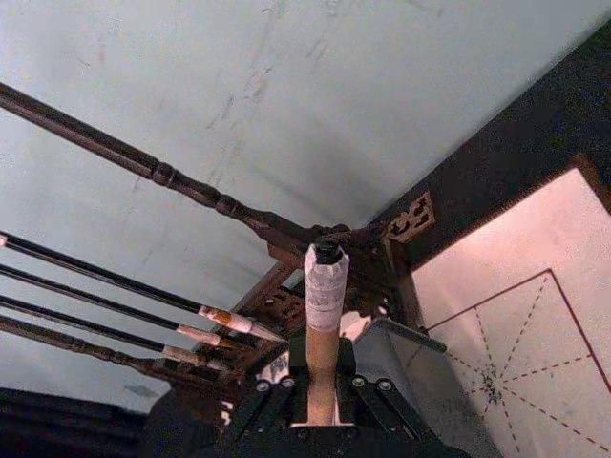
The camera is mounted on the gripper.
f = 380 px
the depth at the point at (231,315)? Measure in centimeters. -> ~30.3 cm
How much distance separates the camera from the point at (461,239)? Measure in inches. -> ~10.8 in
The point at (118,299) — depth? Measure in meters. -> ~0.541 m
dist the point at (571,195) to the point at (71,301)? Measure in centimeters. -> ~62.0 cm
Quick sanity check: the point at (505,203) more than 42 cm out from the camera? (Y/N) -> N
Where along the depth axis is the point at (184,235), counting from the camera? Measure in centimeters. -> ~43.2 cm
